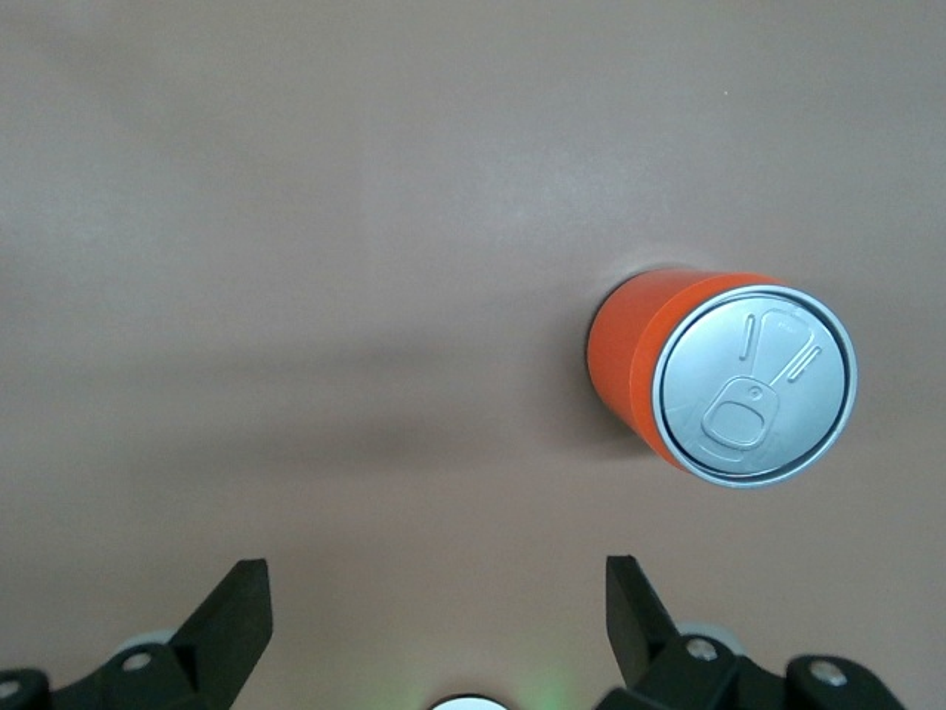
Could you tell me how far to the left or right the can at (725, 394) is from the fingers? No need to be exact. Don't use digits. Right by eight inches.
